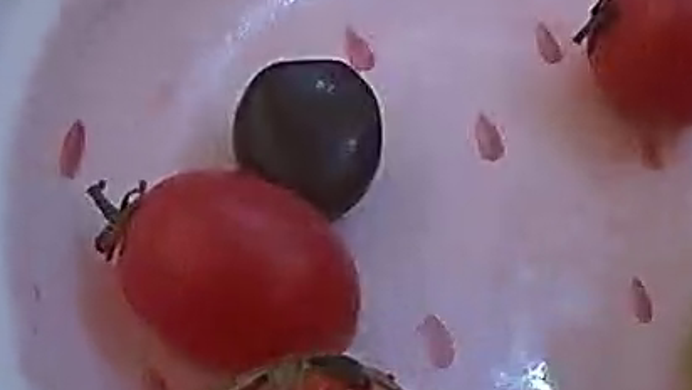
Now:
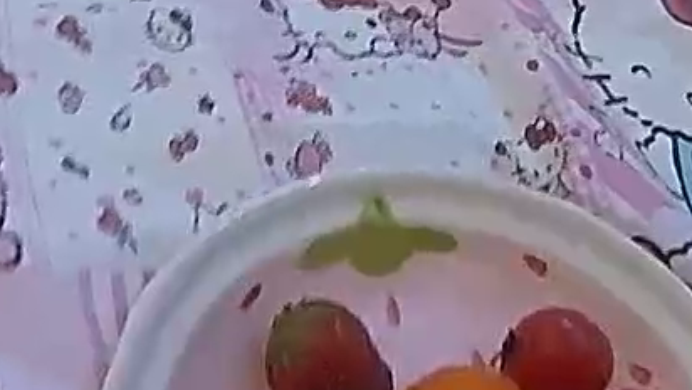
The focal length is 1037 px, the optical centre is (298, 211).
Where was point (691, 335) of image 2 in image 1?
out of view
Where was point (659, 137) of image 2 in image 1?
out of view
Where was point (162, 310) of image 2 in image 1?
out of view
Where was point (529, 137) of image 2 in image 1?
out of view
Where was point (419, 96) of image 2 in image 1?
out of view
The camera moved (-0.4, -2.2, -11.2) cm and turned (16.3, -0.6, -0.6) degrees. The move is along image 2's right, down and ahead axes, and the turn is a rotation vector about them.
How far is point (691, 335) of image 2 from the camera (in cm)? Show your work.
Same point in image 1: out of view, so can't triangulate
Estimated depth ≈ 30.8 cm
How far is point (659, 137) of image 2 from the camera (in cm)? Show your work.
Same point in image 1: out of view, so can't triangulate
Estimated depth ≈ 36.5 cm
